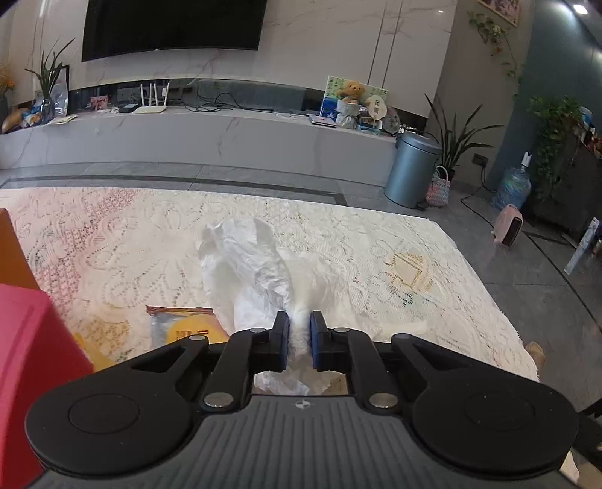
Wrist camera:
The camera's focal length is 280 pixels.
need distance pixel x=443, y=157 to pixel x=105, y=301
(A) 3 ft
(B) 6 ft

B

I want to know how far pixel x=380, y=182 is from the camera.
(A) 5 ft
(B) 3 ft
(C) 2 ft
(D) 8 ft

A

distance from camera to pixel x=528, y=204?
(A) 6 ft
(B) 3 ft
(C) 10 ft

A

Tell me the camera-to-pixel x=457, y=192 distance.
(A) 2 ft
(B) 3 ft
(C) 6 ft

C

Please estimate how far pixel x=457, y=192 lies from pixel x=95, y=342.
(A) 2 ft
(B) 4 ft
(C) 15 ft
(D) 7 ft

D

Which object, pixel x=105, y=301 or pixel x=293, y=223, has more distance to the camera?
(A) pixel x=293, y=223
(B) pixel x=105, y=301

A

